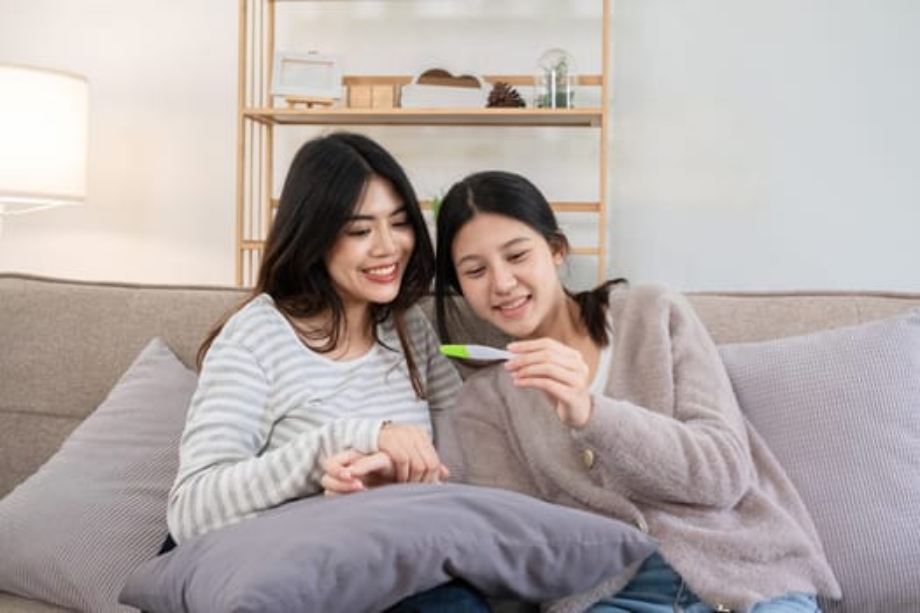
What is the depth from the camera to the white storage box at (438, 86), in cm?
333.6
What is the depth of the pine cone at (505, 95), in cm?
331.8
